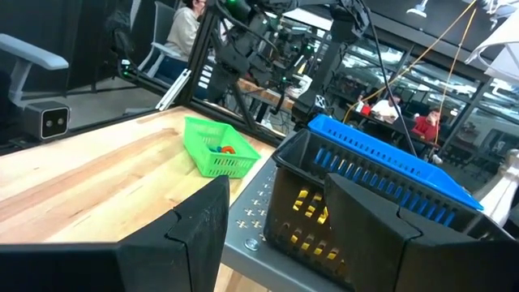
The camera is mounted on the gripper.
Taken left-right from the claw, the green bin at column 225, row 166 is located 2.7 inches left.
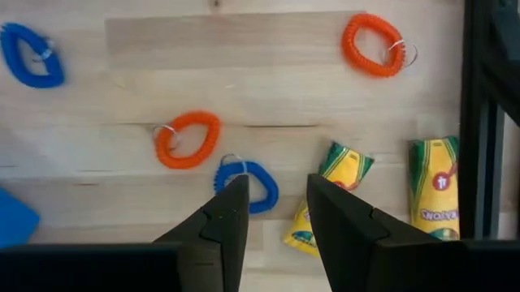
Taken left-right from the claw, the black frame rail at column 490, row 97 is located 6.7 inches right.
